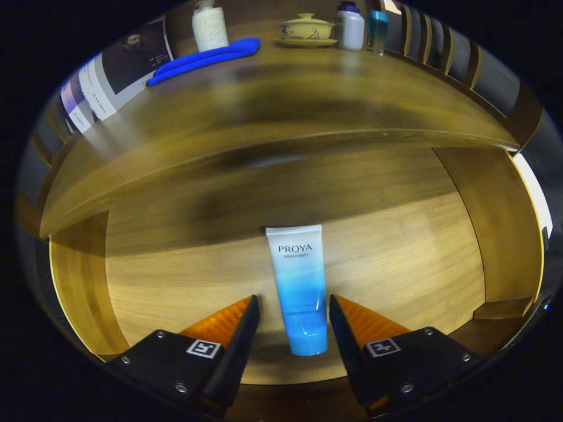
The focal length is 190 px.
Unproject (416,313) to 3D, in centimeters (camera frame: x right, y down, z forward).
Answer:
(12.4, 10.9, 12.0)

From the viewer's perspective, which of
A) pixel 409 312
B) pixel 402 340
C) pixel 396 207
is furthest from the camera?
pixel 396 207

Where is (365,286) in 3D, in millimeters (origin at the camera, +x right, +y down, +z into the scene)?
(71, 74, 142)

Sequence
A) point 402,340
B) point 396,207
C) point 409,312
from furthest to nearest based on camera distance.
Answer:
point 396,207 → point 409,312 → point 402,340

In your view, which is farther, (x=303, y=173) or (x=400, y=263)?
(x=303, y=173)

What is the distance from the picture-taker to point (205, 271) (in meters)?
0.161

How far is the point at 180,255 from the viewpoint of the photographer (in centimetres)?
17.1

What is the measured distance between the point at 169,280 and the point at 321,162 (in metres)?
0.216

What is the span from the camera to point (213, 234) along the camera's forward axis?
0.582ft

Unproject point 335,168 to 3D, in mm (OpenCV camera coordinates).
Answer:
(58, -53, 198)

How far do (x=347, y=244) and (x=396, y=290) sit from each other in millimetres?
69

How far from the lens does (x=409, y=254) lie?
0.149 meters

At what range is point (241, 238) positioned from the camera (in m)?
0.173

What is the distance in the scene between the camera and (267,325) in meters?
0.137

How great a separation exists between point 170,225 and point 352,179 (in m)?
0.205

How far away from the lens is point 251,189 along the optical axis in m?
0.195

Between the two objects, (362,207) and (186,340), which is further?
(362,207)

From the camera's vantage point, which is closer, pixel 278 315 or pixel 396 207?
pixel 278 315

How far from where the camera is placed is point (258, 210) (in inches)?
7.24

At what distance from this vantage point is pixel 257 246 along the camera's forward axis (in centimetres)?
16.8

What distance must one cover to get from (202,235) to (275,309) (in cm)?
10.5

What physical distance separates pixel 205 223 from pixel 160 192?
9.2 centimetres

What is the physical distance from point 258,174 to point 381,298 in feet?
0.609
